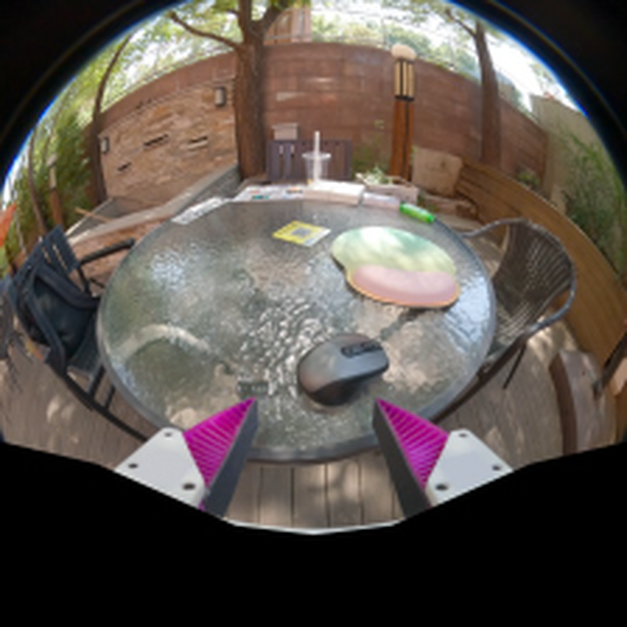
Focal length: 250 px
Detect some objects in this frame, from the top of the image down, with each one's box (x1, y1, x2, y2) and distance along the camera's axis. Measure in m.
1. black chair: [266, 140, 353, 182]; 1.200 m
2. clear plastic cup: [302, 151, 330, 185]; 0.656 m
3. white paper: [232, 185, 302, 202]; 0.687 m
4. green marker: [400, 202, 434, 224]; 0.552 m
5. yellow card: [274, 221, 330, 246]; 0.466 m
6. colorful mouse pad: [330, 227, 459, 308]; 0.380 m
7. black computer mouse: [297, 333, 389, 406]; 0.209 m

